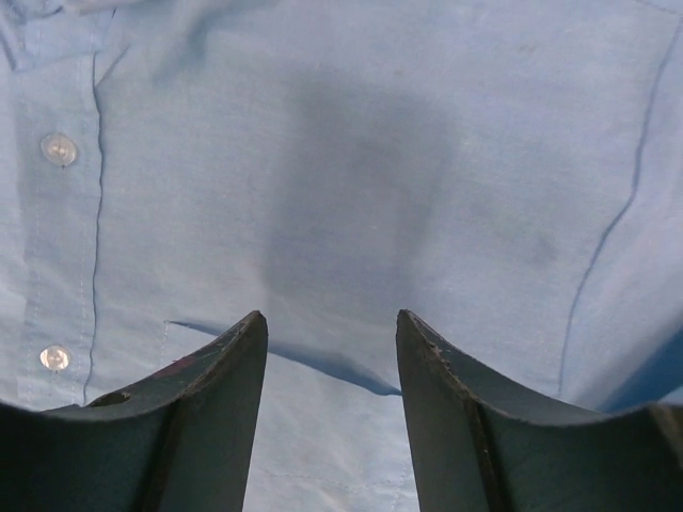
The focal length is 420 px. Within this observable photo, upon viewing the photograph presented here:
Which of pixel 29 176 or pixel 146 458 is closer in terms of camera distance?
pixel 146 458

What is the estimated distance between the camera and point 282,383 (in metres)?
0.176

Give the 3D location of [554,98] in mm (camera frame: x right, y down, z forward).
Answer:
(73, -55, 141)

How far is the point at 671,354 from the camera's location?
0.157 metres

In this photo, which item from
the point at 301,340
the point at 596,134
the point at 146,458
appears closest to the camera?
the point at 146,458

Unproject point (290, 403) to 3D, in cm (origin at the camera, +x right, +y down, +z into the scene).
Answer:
(-2.2, 6.1, 17.8)

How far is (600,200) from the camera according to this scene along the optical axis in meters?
0.147

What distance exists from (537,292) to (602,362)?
4.0 cm

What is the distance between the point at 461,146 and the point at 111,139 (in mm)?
129

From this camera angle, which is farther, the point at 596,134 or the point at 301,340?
the point at 301,340

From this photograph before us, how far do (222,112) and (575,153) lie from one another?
0.412ft

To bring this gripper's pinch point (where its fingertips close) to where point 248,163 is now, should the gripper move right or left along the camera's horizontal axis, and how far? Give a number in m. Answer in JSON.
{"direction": "left", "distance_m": 0.031}

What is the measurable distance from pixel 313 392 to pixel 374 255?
64 millimetres

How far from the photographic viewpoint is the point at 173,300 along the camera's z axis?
6.76 inches

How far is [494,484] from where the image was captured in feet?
0.199

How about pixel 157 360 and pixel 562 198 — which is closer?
pixel 562 198

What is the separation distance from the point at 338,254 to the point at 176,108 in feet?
0.262

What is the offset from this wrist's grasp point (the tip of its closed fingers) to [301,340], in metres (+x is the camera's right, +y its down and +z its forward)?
(-0.013, 0.013, 0.022)

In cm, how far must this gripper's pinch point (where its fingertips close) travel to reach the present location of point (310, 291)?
2.0

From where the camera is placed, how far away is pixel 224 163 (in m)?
0.156

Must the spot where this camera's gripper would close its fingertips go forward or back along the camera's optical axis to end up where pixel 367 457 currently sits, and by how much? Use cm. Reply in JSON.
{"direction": "forward", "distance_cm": 3.1}

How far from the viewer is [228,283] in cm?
16.8

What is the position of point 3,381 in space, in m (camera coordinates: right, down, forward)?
(-0.151, 0.055, 0.185)

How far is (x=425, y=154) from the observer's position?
0.148 m

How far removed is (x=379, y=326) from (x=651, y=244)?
104 mm

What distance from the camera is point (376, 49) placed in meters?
0.142

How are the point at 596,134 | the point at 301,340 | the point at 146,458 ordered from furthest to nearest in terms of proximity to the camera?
1. the point at 301,340
2. the point at 596,134
3. the point at 146,458
